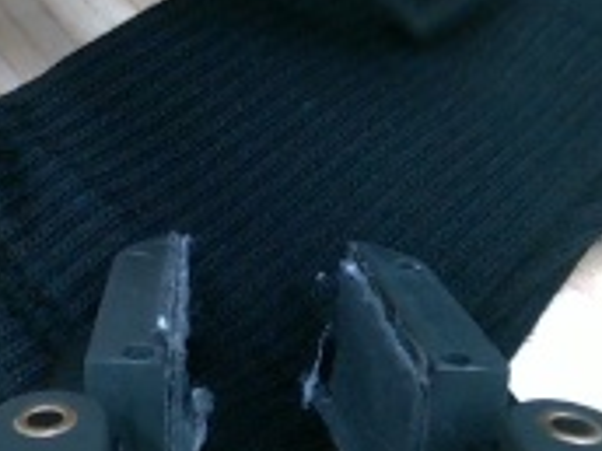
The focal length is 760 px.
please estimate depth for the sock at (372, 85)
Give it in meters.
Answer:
0.13
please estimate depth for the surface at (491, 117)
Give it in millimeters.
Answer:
130
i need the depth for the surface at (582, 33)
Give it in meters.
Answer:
0.14
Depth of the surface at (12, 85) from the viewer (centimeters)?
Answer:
15
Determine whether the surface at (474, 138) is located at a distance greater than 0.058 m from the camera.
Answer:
Yes
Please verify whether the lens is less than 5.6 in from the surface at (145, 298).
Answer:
Yes
